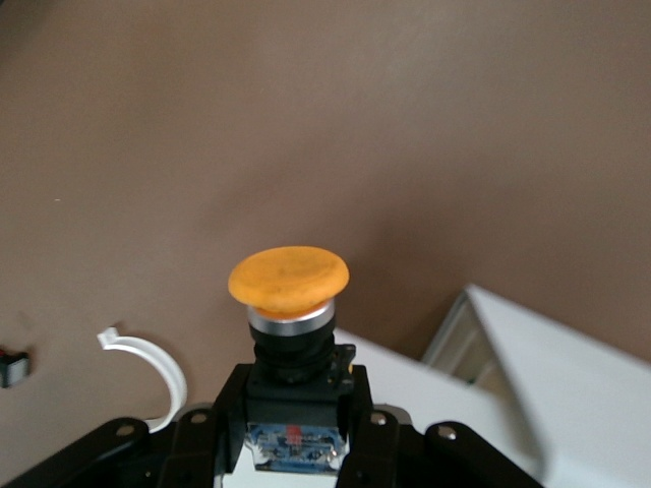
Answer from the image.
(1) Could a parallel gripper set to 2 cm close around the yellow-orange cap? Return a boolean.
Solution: false
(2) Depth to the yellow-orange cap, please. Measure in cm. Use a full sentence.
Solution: Seen from the camera, the yellow-orange cap lies at a depth of 12.2 cm.
